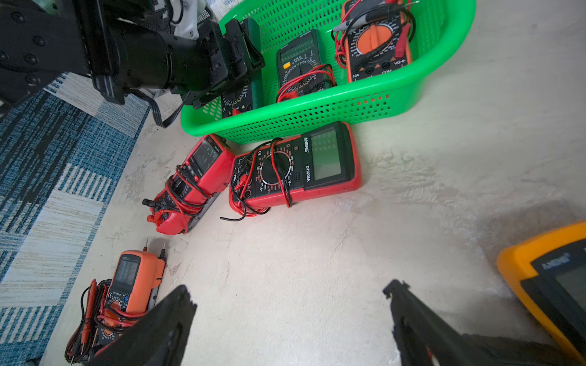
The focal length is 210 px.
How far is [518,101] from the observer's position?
21.2 cm

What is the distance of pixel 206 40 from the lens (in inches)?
10.32

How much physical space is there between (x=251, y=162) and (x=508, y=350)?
0.967 feet

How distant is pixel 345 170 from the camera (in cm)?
23.9

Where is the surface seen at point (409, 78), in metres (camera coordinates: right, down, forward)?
(0.103, -0.083, 0.177)

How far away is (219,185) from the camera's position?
356 mm

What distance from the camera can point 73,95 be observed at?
568 millimetres

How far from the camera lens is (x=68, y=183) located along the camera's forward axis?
554 millimetres

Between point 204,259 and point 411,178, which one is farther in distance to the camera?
point 204,259

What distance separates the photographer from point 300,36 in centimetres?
37.1

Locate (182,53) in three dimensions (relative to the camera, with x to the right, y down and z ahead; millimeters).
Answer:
(-120, -134, 231)

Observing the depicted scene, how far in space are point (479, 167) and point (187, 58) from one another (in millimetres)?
334

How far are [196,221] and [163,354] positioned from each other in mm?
321

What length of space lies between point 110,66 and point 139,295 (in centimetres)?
31.4

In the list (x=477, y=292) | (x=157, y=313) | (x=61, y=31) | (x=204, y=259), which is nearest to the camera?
(x=157, y=313)

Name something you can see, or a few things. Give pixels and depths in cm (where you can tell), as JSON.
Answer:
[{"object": "orange meter", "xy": [377, 41], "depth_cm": 26.6}, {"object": "yellow-cased meter", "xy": [551, 285]}]

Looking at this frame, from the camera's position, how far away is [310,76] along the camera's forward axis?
31.3cm

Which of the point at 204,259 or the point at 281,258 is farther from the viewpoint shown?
the point at 204,259
